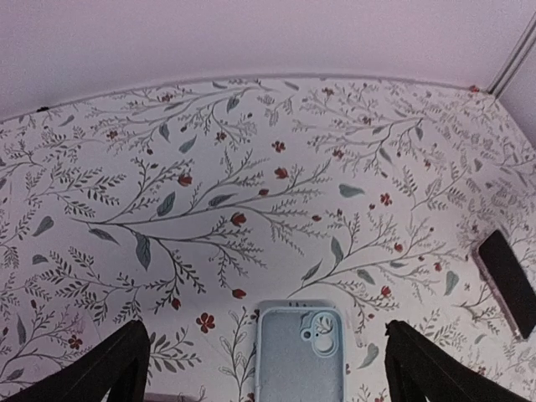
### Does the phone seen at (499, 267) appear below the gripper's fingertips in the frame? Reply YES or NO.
NO.

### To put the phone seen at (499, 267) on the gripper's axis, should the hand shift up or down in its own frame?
down

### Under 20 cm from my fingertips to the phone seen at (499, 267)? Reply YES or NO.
NO.

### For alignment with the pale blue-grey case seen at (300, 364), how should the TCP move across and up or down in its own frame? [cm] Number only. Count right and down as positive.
+2.8, +13.1

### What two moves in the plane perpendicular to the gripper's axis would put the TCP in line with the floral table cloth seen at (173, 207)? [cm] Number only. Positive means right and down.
-9.5, +4.3

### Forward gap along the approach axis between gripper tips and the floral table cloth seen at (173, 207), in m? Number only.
0.186

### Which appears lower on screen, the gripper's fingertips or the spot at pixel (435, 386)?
The spot at pixel (435, 386).

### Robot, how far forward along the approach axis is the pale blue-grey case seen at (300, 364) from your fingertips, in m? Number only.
0.068

